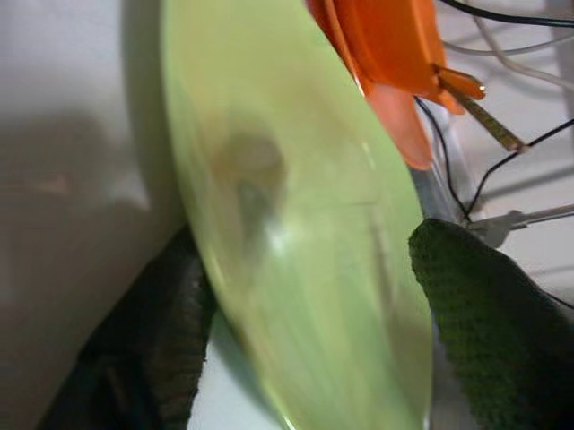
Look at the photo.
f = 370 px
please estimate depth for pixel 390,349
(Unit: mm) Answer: Around 180 millimetres
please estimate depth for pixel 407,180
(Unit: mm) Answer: Around 245 millimetres
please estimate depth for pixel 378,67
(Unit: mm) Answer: Around 270 millimetres
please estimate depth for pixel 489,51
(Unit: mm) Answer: Around 454 millimetres
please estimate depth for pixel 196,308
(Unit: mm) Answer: Around 70 millimetres
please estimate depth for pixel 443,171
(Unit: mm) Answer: Around 508 millimetres
